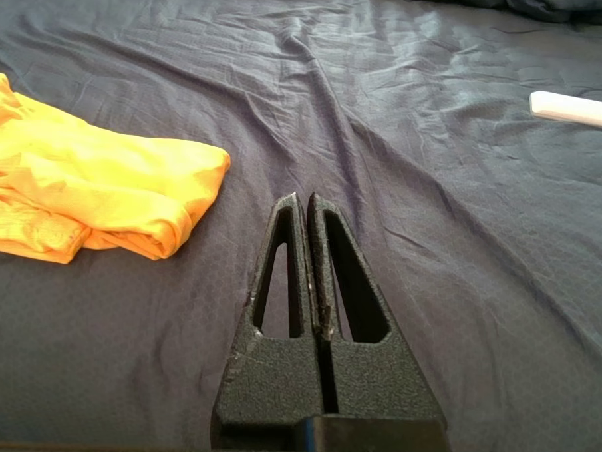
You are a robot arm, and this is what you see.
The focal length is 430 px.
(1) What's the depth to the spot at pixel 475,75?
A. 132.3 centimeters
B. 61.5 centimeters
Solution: B
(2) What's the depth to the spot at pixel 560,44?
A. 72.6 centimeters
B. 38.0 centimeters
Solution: A
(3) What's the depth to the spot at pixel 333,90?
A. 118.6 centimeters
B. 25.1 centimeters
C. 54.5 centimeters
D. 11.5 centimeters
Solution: C
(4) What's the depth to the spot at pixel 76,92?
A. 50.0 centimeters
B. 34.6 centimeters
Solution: A
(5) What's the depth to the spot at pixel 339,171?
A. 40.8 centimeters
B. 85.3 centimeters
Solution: A
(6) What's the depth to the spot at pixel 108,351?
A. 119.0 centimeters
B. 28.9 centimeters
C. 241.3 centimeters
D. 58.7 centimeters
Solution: B
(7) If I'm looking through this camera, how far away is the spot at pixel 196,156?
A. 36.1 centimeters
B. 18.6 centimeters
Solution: A
